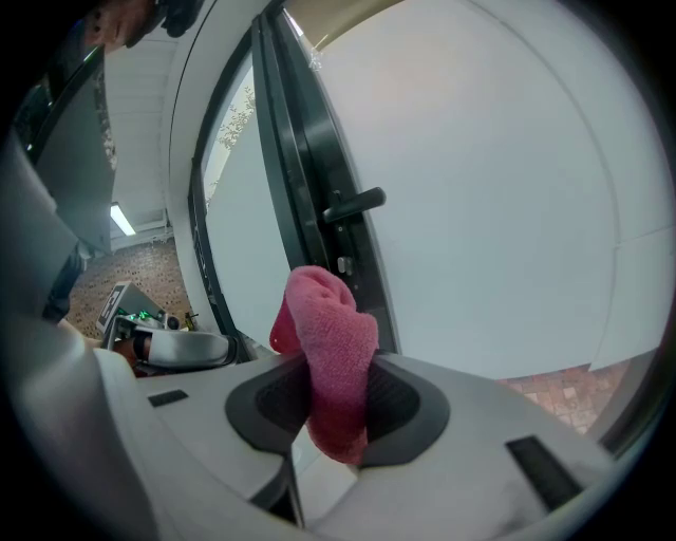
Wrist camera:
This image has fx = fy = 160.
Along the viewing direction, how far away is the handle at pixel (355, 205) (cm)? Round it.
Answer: About 21 cm.
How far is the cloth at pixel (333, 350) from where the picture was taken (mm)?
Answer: About 84 mm.
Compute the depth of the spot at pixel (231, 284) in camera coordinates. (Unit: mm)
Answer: About 1056 mm.
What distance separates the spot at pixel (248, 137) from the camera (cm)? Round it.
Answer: About 54 cm.
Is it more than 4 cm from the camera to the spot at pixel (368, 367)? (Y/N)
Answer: Y.
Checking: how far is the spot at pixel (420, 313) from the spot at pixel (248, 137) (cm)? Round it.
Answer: About 90 cm.
